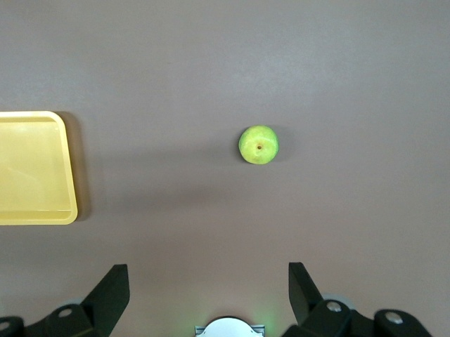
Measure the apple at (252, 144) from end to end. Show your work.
True size ≈ 7.9 cm
Endpoints: (238, 144), (278, 144)
Size in pixels = 278 − 238 = 40 px
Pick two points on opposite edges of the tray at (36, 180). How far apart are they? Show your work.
True size ≈ 26.6 cm
Endpoints: (37, 111), (38, 224)
Size in pixels = √((38 − 37)² + (224 − 111)²) = 113 px
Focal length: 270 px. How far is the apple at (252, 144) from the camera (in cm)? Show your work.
Depth = focal length × true size / size in pixels = 270 × 7.9 / 40 = 53.3 cm
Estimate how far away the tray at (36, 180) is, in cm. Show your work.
Depth = focal length × true size / size in pixels = 270 × 26.6 / 113 = 63.6 cm
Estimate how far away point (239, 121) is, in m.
0.600
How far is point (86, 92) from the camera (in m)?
0.597
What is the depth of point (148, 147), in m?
0.620
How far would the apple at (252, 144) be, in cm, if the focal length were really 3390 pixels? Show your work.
Depth = focal length × true size / size in pixels = 3390 × 7.9 / 40 = 669.5 cm
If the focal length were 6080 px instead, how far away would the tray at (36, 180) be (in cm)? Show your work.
Depth = focal length × true size / size in pixels = 6080 × 26.6 / 113 = 1431.2 cm
